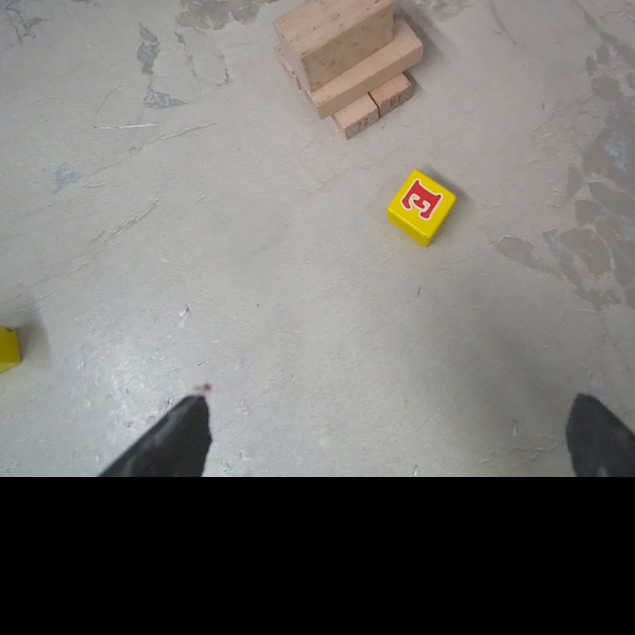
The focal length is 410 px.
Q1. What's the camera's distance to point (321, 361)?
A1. Its depth is about 23.0 centimetres.

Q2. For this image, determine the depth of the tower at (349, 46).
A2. Approximately 21.9 centimetres.

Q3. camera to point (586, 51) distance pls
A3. It's about 24.5 centimetres away.

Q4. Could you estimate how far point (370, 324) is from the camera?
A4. Maybe 22.9 centimetres.

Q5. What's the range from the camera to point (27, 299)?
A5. I'd say 26.7 centimetres.

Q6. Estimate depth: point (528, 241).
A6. 22.3 centimetres.

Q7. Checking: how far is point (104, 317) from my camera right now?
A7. About 25.7 centimetres.

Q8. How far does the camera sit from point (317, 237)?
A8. 24.6 centimetres, roughly.

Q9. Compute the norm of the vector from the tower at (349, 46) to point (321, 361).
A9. Approximately 16.0 centimetres.

